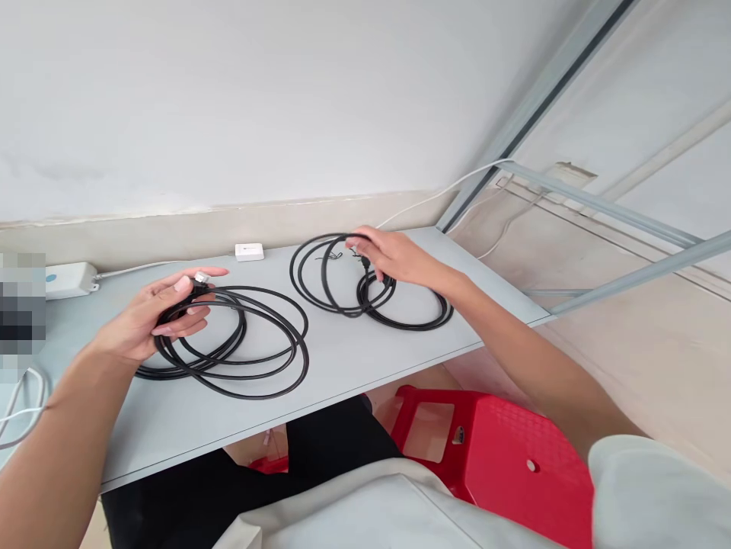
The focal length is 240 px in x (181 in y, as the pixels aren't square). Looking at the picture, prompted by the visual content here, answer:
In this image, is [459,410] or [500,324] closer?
[500,324]

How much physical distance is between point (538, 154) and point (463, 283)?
55.9cm

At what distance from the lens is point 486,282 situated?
0.608 metres

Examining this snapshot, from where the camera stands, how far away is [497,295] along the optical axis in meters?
0.586

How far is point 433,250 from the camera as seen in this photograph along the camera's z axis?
68.8 cm

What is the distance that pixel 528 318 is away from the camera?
21.33 inches

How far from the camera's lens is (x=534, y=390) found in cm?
31.6

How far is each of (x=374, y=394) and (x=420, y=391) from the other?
0.244m

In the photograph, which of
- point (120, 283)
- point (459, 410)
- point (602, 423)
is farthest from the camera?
point (459, 410)

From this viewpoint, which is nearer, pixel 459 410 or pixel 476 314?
pixel 476 314

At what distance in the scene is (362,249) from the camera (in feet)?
1.114

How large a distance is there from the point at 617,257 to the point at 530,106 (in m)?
0.431

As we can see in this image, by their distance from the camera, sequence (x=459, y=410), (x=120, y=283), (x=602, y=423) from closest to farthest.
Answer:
(x=602, y=423) → (x=120, y=283) → (x=459, y=410)

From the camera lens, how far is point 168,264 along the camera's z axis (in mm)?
424

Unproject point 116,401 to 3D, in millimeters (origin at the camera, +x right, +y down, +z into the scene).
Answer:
(-265, 179, 225)

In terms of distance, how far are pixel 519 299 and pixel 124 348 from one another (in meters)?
0.668

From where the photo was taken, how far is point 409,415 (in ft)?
2.718

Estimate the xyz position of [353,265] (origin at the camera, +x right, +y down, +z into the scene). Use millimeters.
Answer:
(-29, -27, 520)

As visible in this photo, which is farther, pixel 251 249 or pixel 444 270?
pixel 251 249

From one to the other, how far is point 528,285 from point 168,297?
2.784 feet

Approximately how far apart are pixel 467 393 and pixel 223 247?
2.575 feet

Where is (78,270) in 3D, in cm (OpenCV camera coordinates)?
(-47.7, -0.8, 34.2)

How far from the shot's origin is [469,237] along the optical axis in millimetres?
824
